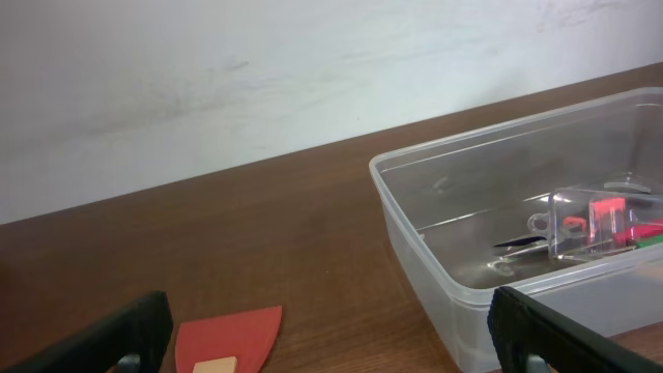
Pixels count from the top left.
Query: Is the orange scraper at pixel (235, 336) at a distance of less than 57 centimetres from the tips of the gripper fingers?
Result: yes
